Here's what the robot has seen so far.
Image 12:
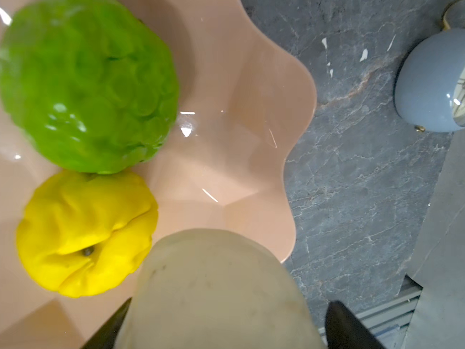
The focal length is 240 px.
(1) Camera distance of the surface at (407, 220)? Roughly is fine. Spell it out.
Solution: thirty-three centimetres
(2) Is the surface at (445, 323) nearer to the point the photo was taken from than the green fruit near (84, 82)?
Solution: no
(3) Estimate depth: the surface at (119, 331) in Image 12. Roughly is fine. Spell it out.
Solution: eight centimetres
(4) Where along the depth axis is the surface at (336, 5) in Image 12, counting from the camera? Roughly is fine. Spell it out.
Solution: nineteen centimetres
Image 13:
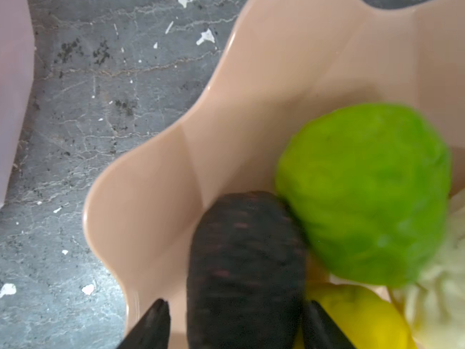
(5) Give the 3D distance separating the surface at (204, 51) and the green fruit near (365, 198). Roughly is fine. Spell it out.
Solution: twelve centimetres
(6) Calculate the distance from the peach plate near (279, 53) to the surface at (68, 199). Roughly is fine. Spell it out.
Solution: fifteen centimetres
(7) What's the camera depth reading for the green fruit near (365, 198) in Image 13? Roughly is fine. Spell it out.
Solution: nine centimetres
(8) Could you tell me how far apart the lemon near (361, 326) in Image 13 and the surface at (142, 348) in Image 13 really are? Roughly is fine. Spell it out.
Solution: eight centimetres
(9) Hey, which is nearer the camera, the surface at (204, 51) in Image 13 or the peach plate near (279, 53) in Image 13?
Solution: the peach plate near (279, 53) in Image 13
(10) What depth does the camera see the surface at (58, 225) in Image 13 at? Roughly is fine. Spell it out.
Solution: sixteen centimetres
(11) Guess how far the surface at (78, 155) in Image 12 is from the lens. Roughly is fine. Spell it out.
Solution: ten centimetres
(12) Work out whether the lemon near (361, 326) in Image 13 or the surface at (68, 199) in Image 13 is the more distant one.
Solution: the surface at (68, 199) in Image 13
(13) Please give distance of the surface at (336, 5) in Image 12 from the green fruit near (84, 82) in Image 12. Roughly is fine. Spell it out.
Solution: twenty centimetres
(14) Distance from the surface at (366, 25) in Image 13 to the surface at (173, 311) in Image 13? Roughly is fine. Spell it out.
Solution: fifteen centimetres
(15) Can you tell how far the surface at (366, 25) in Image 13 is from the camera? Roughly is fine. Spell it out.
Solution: ten centimetres
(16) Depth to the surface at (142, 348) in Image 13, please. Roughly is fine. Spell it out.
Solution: seven centimetres
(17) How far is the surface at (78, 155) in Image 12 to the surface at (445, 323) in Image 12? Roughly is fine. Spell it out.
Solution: fifty-five centimetres
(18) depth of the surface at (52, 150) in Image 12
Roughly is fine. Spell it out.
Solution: ten centimetres
